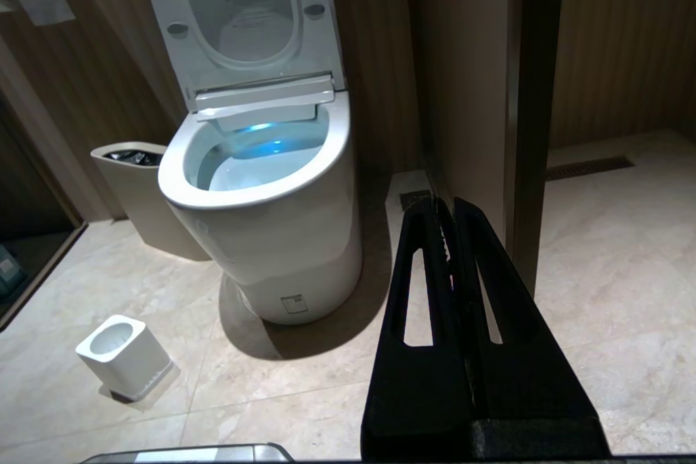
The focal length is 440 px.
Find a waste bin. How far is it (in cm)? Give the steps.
Position in the image: (145, 213)
Endpoints: (124, 142), (169, 253)
Span in pixels = sqrt((169 - 124)**2 + (253 - 142)**2) = 120 px
Physical span ~ 33.8 cm
Depth = focal length * physical span / span in pixels = 440 * 33.8 / 120 = 123.9 cm
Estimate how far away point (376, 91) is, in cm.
134.2
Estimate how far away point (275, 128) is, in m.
1.054
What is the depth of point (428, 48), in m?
1.081
